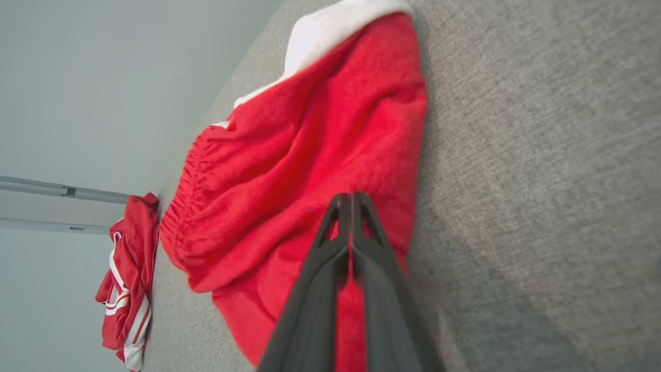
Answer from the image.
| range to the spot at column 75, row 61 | 54.0 centimeters |
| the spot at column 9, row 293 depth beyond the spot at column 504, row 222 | 58.5 centimeters |
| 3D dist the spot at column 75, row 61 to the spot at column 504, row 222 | 73.5 centimeters |
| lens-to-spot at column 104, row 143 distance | 72.9 centimeters |
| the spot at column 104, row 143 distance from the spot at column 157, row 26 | 36.7 centimeters |
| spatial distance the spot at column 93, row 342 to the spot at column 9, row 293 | 22.2 centimeters |
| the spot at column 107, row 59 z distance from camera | 55.3 centimeters |
